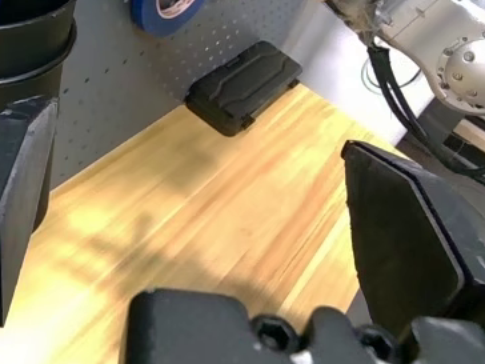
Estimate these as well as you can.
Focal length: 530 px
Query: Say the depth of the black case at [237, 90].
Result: 675 millimetres
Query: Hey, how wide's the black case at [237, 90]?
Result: 81 millimetres
